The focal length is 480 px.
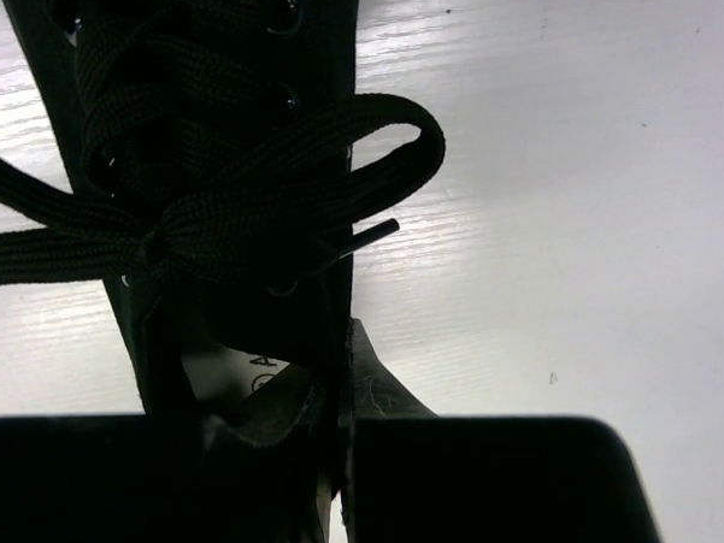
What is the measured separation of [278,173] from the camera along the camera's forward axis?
0.10 m

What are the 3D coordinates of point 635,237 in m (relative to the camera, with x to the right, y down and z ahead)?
(0.127, -0.016, 0.221)

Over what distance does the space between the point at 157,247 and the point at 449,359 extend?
169 mm

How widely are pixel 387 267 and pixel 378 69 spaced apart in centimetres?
8.1

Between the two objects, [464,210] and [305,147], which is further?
[464,210]

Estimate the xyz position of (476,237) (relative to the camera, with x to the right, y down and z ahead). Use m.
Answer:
(0.050, -0.015, 0.209)

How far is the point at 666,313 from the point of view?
0.789 ft

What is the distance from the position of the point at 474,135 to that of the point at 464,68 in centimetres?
2.6

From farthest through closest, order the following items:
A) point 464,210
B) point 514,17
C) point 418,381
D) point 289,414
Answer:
point 418,381 → point 464,210 → point 514,17 → point 289,414

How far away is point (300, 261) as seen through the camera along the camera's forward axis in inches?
3.90

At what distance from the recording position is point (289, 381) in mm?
100

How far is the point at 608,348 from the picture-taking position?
244mm

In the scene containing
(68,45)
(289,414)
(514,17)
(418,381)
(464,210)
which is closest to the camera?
(289,414)

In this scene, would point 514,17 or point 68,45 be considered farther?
point 514,17

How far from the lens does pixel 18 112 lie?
0.16 meters

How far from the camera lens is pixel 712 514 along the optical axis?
0.31 meters

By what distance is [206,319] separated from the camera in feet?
0.35

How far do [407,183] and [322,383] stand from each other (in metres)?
0.04

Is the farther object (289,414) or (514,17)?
(514,17)

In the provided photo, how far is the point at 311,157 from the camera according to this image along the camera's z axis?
0.311 ft

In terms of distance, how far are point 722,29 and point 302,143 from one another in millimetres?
195

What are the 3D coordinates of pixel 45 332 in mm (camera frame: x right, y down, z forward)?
(-134, 26, 198)
